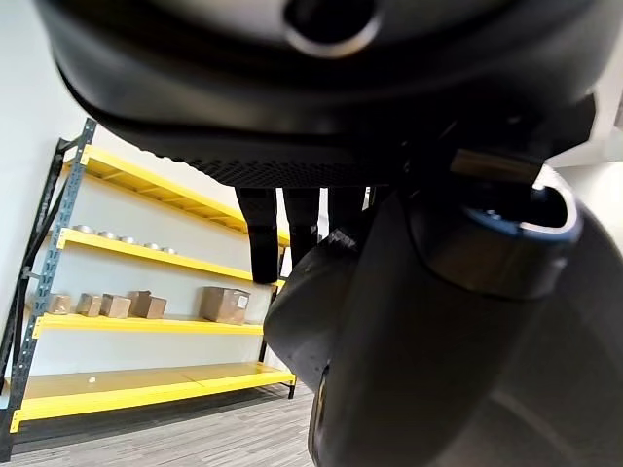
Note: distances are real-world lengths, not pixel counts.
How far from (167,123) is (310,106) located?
0.03 metres

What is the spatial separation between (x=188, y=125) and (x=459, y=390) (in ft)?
0.29

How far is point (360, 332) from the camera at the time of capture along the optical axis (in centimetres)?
8.2

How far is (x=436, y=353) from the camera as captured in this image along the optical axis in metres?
0.07

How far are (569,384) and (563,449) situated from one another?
0.03 meters

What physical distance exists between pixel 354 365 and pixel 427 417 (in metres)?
0.02

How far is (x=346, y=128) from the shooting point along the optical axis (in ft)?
0.20

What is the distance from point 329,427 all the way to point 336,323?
2.9cm

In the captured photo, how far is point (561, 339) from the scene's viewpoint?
0.233ft

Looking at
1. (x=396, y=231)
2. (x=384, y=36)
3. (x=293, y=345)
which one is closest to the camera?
(x=384, y=36)

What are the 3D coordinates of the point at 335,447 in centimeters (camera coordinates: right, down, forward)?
(0.3, 5.6, 8.3)

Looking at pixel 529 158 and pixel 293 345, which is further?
pixel 293 345

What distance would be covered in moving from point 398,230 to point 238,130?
0.137ft

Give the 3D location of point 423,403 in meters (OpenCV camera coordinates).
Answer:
(0.025, 0.040, 0.076)

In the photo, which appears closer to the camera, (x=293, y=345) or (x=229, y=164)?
(x=229, y=164)

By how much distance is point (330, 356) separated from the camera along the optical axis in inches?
3.74

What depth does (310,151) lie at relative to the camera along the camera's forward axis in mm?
64

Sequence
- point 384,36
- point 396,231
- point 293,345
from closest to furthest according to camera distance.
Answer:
point 384,36
point 396,231
point 293,345

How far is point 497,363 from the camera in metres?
0.07

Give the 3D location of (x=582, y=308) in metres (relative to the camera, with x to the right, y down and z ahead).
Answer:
(0.060, 0.014, 0.069)

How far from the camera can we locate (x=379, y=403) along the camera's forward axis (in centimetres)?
7.7

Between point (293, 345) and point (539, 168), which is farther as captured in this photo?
point (293, 345)

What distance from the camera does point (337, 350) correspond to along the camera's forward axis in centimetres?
9.0
